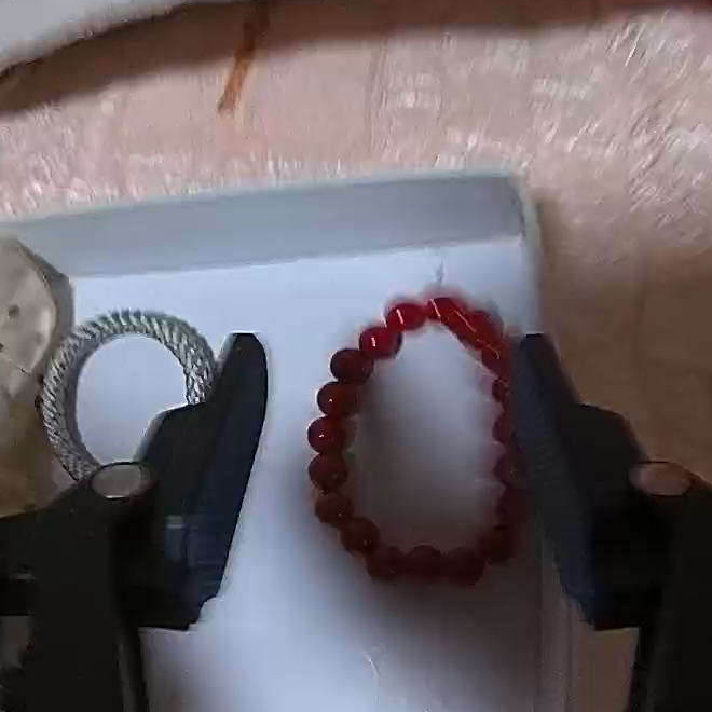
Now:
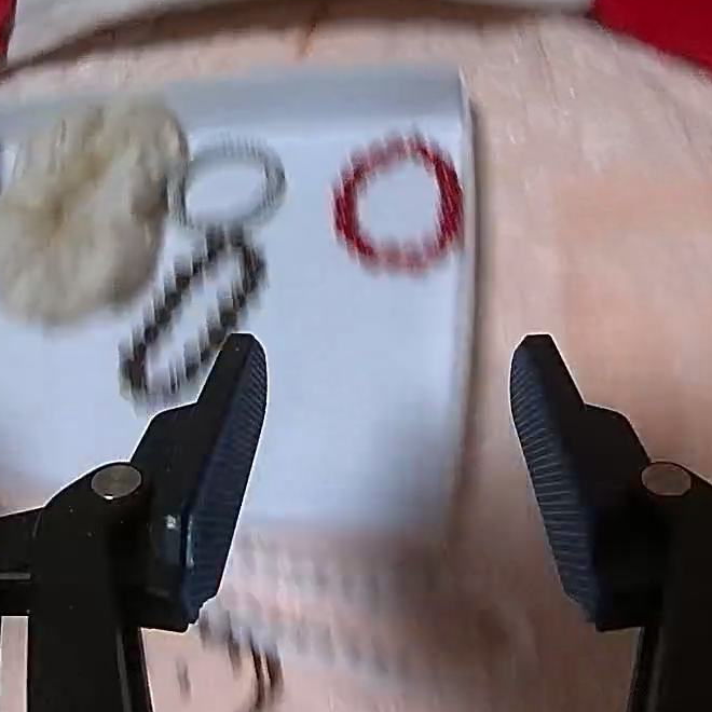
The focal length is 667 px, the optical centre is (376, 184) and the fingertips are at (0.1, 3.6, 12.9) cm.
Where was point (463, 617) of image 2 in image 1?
out of view
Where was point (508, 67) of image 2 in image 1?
[591, 104]
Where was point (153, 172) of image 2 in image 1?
[15, 369]
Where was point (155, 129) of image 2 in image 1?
[12, 293]
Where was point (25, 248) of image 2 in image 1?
out of view
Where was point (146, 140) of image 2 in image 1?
out of view
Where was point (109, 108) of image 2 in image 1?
out of view
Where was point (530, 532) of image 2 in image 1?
out of view
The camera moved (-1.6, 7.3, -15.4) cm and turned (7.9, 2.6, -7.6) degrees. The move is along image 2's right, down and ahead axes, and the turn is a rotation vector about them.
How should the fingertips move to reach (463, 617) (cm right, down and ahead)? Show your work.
In image 1: out of view, so can't triangulate
Estimated depth ~ 18.5 cm
Right of the camera ~ 2.8 cm
Down from the camera ~ 14.2 cm
Offset = (right, down, depth) - fingertips = (2.8, 14.2, 18.5) - (0.1, 3.6, 12.9) = (2.7, 10.6, 5.6) cm
Between the fingers? no
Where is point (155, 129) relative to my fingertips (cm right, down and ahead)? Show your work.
In image 1: (12, 293)
Lens distortion: too large to triangulate
Estimated depth ~ 32.8 cm
Right of the camera ~ -11.3 cm
Down from the camera ~ -2.8 cm
Offset = (right, down, depth) - fingertips = (-11.3, -2.8, 32.8) - (0.1, 3.6, 12.9) = (-11.4, -6.4, 19.9) cm
Between the fingers? no
